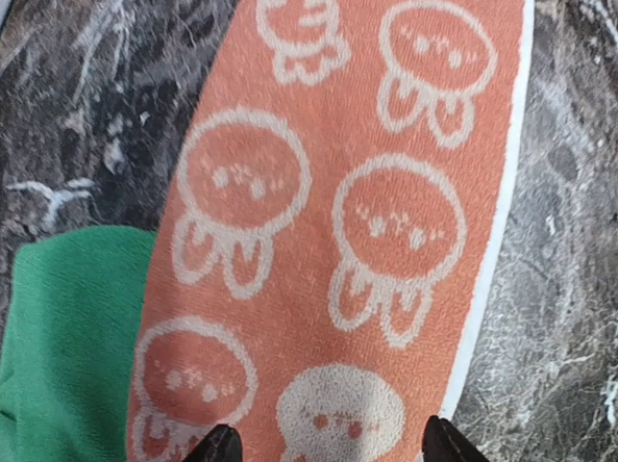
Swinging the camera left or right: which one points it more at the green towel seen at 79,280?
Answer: left
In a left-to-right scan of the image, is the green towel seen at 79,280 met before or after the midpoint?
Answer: before
